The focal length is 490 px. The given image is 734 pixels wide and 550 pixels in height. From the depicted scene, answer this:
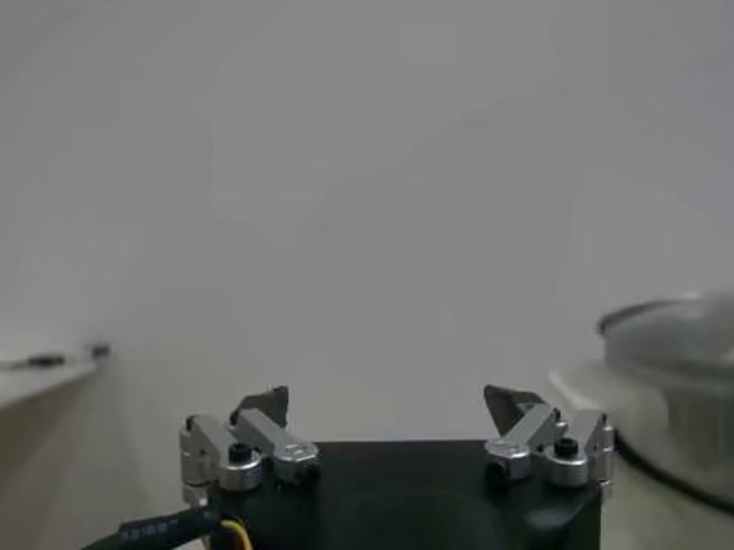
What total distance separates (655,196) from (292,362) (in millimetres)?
477

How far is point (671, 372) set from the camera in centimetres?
24.7

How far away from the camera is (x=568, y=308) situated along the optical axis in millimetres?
590

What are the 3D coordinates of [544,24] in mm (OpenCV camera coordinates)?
(208, -292, 575)

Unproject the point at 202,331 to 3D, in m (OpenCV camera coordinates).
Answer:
(-0.202, 0.069, 0.599)

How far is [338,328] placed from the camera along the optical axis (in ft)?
1.957

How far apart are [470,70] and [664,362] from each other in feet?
1.434

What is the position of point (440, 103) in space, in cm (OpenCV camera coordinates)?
(8.6, -20.2, 58.4)

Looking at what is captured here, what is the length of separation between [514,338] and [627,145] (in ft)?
0.860

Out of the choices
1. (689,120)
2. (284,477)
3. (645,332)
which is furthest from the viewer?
(689,120)

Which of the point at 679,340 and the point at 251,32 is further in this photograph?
the point at 251,32

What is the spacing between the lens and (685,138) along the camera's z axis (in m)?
0.575

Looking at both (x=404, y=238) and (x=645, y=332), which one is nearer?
(x=645, y=332)

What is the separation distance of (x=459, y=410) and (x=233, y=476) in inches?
19.06

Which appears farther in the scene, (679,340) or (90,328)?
(90,328)

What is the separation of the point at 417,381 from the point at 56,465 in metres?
0.465

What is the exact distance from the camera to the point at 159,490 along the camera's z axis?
1.981ft

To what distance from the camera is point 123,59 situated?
0.592 m

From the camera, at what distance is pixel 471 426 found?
0.597 m

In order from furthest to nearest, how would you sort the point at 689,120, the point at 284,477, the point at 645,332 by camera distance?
1. the point at 689,120
2. the point at 645,332
3. the point at 284,477

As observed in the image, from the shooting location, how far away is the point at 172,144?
59.4 centimetres

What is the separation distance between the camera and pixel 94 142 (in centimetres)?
59.5

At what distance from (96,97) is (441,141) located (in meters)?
0.424
